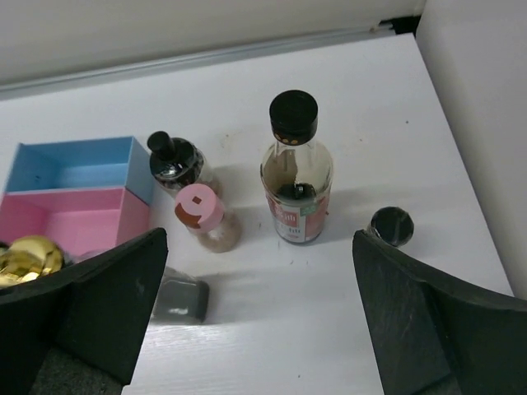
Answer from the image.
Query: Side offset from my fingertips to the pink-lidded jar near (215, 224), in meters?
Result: Left 0.056m.
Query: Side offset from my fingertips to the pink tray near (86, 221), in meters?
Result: Left 0.259m.
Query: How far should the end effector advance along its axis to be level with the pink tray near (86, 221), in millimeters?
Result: 184mm.
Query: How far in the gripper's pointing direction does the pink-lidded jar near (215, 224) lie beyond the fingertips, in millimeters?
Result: 122mm.
